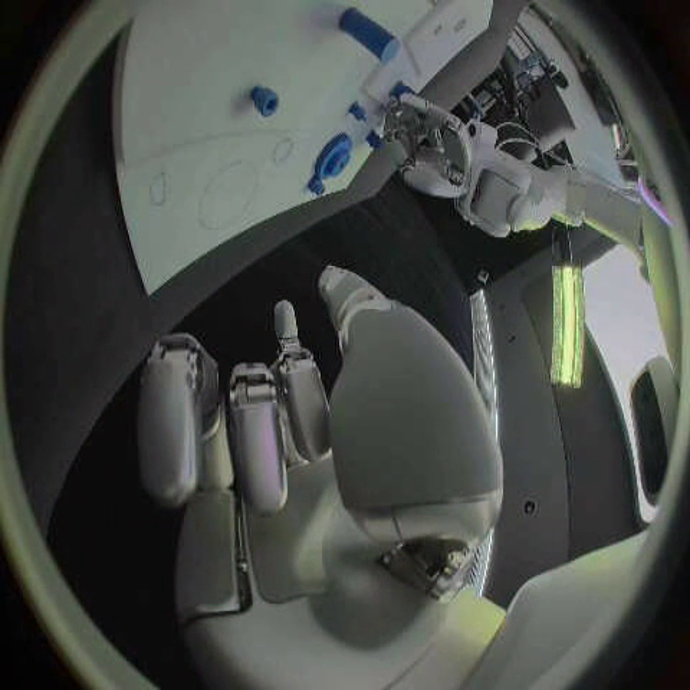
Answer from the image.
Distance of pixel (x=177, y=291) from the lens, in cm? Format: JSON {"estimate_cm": 17.2}
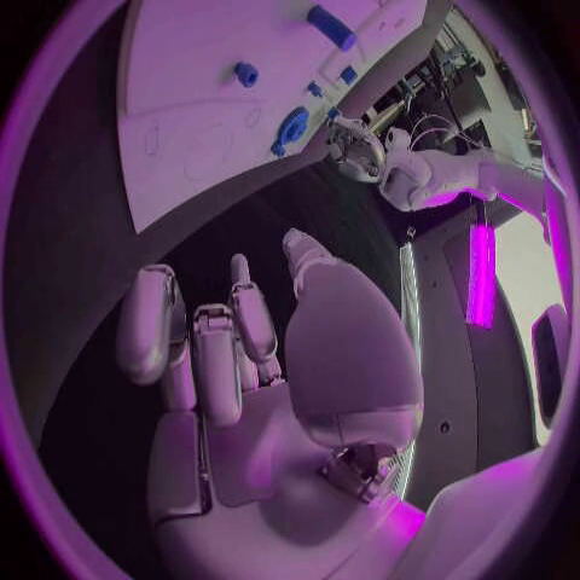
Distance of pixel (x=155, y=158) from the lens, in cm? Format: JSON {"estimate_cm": 9.1}
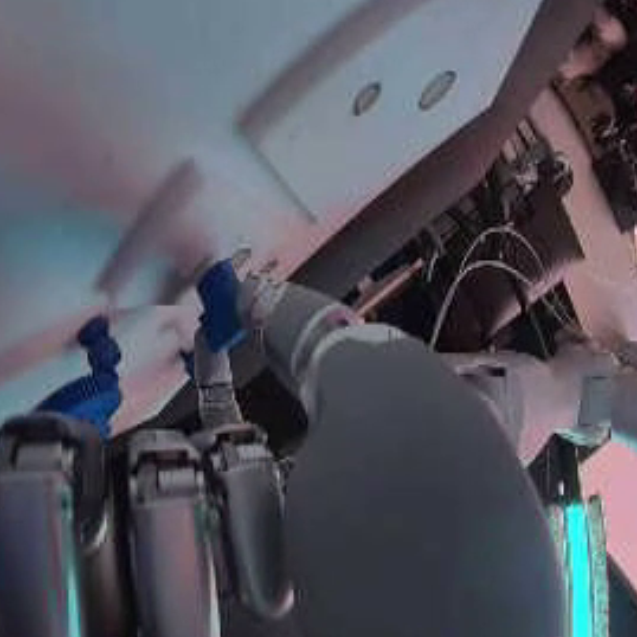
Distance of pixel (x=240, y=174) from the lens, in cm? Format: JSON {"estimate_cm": 11.0}
